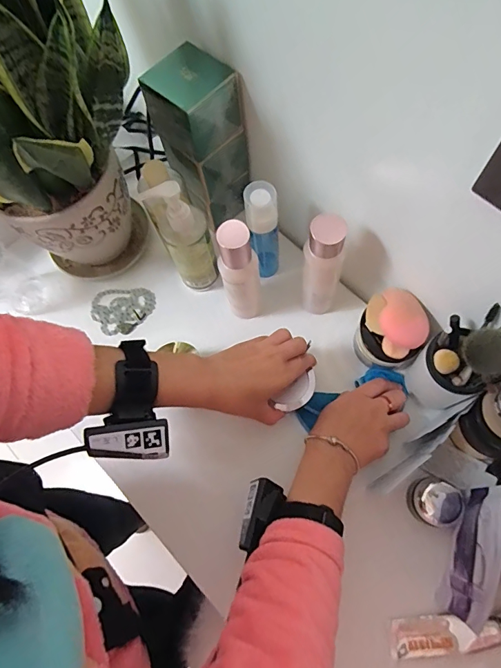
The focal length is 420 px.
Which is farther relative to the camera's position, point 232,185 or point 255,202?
point 232,185

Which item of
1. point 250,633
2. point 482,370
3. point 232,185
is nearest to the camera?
point 250,633

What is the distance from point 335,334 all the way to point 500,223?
0.746 ft

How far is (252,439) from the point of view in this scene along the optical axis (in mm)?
522

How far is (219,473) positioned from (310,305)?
0.242m

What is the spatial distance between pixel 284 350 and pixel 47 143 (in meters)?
0.276

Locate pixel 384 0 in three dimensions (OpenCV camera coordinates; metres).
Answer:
(0.179, -0.445, 0.557)

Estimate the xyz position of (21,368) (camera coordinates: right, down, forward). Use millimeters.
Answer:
(-167, 26, 312)

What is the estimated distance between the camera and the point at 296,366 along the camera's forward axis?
0.452m

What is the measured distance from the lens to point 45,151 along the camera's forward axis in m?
0.305

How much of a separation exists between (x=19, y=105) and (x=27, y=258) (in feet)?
0.910

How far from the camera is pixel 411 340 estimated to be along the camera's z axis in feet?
1.472

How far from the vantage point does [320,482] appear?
414 millimetres

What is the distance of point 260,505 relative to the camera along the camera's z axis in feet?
1.350

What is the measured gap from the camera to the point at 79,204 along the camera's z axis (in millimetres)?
468

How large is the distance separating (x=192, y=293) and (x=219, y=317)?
0.053 metres

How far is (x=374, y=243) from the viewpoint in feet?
1.579

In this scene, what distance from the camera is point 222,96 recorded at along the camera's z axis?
44.3 centimetres

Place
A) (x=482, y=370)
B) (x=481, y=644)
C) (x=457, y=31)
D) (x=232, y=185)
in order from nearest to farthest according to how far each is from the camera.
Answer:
(x=482, y=370), (x=481, y=644), (x=232, y=185), (x=457, y=31)

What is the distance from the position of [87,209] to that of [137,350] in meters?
0.197

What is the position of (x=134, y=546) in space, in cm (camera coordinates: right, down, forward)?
(-32.6, 59.9, 118.0)

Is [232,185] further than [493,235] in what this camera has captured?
Yes

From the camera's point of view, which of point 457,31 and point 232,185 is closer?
point 232,185
